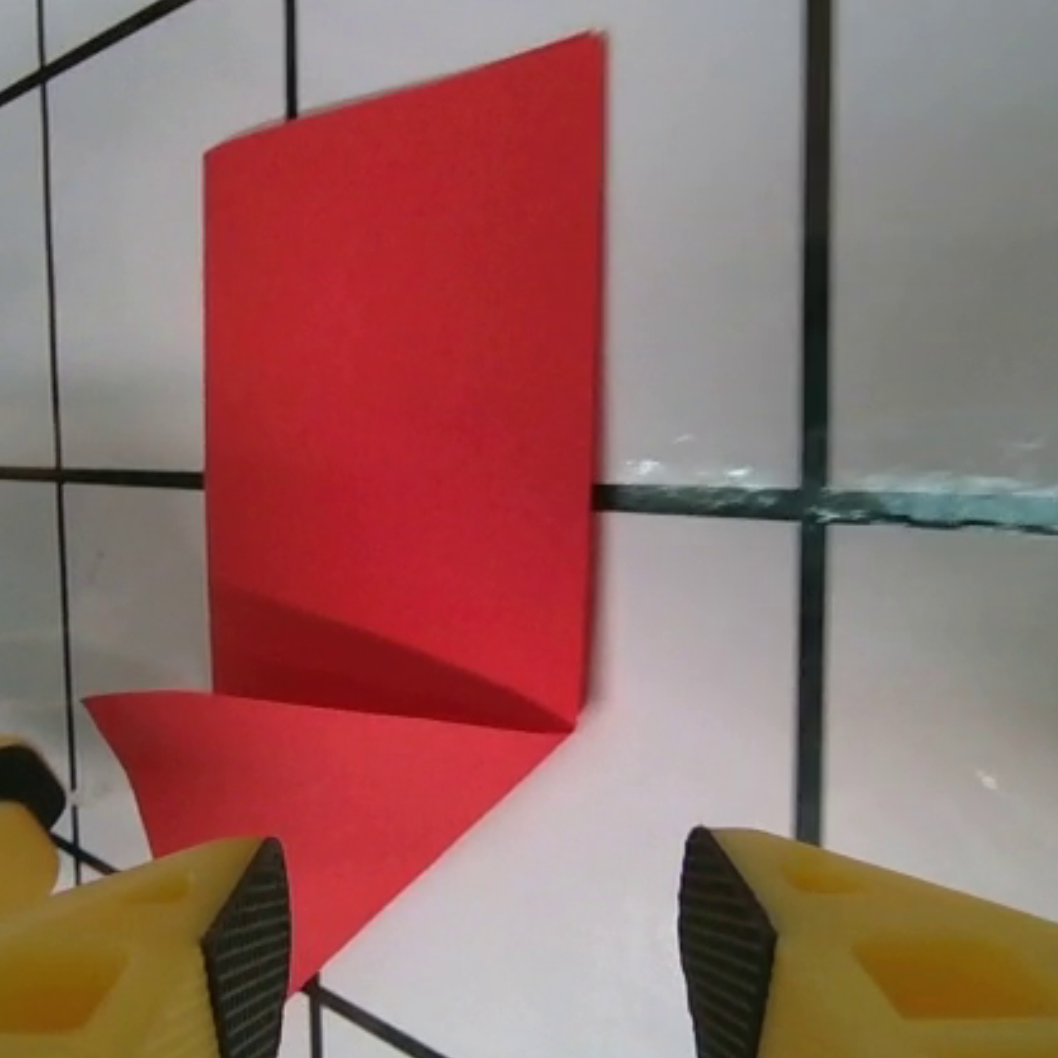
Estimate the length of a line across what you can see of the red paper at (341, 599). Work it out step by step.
Physical span ≈ 15.7 cm
Opposite edges: (325, 961), (365, 102)
Apparent span = √((365 - 325)² + (961 - 102)²) = 860 px
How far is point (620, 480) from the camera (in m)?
0.14
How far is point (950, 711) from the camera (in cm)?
11.3
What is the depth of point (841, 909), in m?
0.07
